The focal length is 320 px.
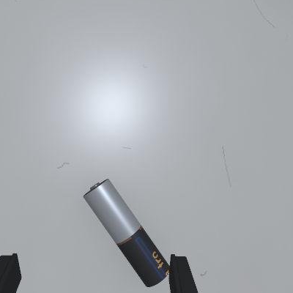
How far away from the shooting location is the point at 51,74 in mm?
200

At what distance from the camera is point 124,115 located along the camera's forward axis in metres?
0.209

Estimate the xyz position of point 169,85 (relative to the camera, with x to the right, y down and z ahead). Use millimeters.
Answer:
(16, -41, 222)

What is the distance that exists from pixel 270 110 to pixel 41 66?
0.165m

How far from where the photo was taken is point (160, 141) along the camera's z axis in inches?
8.39

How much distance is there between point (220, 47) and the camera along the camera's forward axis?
23.9cm

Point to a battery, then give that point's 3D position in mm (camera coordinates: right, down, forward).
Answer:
(127, 233), at (-11, 49, 179)

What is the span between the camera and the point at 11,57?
194 millimetres

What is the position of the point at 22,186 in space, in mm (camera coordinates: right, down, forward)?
(-73, 23, 184)

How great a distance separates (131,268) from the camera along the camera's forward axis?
0.636 ft

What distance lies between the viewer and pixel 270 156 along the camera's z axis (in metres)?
0.235

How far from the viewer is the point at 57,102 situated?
0.198 meters

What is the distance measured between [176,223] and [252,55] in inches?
5.43

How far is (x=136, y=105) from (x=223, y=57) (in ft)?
0.254
